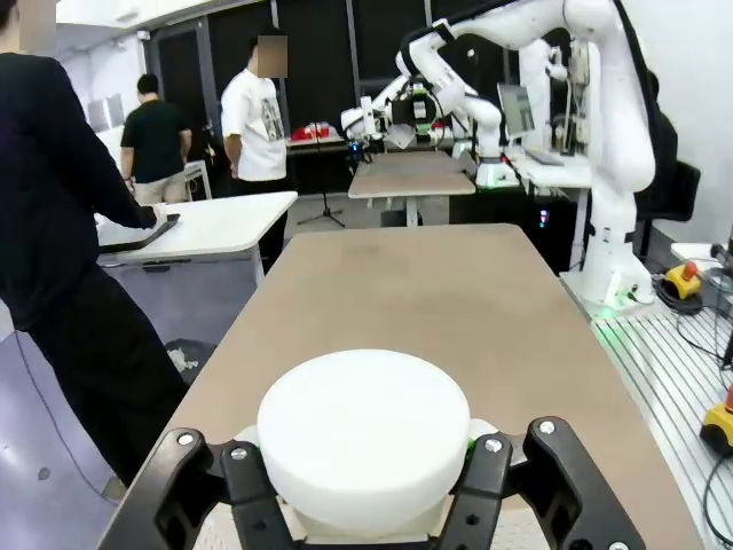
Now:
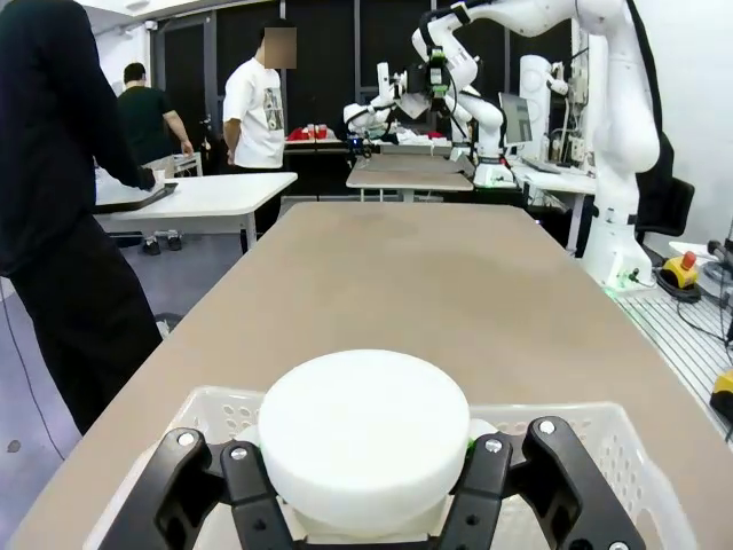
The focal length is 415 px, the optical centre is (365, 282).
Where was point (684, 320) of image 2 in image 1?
[683, 337]
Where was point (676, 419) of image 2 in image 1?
[642, 487]
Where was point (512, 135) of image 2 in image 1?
[514, 126]
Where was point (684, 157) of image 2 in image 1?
[689, 140]
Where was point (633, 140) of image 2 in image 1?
[627, 160]
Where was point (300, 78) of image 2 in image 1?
[298, 78]
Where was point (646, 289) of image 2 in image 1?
[645, 305]
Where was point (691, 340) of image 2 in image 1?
[688, 361]
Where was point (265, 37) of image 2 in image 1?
[257, 45]
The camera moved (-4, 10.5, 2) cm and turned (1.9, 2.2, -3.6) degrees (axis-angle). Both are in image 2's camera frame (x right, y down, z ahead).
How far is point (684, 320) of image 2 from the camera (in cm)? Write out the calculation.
In image 1: (683, 337)
Lens distortion: too large to triangulate
Depth ≈ 73.3 cm
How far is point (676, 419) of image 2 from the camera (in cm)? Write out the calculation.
In image 1: (642, 487)
Lens distortion: too large to triangulate
Depth ≈ 30.2 cm
